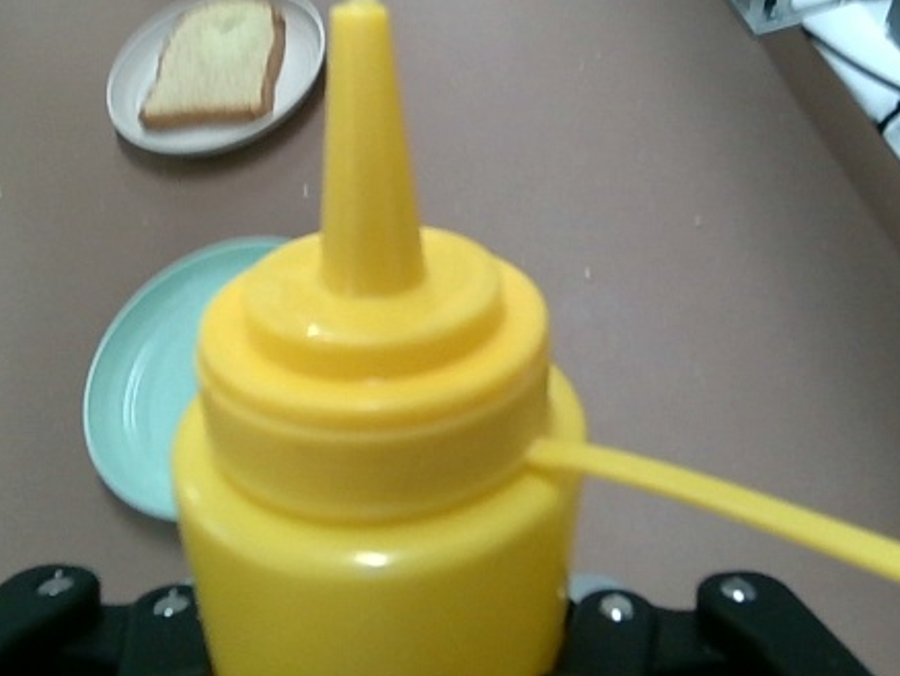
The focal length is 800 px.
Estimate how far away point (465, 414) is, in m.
0.076
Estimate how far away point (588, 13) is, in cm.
69.4
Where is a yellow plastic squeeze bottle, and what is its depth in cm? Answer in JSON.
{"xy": [377, 543], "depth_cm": 7.8}
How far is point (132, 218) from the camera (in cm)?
64.3
